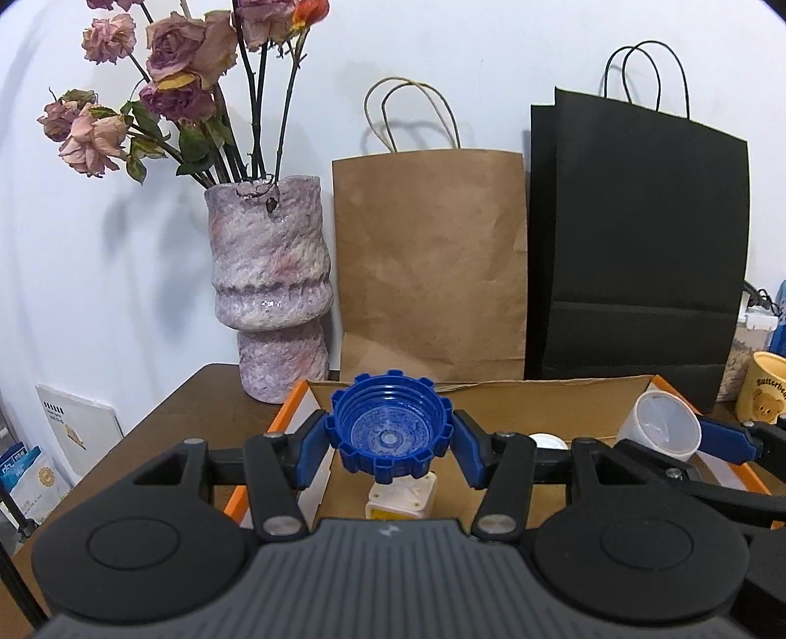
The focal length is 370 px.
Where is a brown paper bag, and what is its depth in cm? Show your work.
Position in the image: (430, 265)
Edges: (336, 231), (526, 228)
Size in pixels = √((526 − 336)² + (231 − 228)²) = 190 px
Physical size ≈ 20.8 cm
Depth = focal length × physical size ÷ size in pixels = 370 × 20.8 ÷ 190 = 40.5 cm
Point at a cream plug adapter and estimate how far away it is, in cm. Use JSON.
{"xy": [401, 497], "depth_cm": 23.1}
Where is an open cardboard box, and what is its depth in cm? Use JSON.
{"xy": [540, 402], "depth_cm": 30.6}
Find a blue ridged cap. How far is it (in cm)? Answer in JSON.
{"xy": [390, 433], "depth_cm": 15.4}
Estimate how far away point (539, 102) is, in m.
0.351
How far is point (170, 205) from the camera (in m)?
0.462
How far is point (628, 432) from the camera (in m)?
0.151
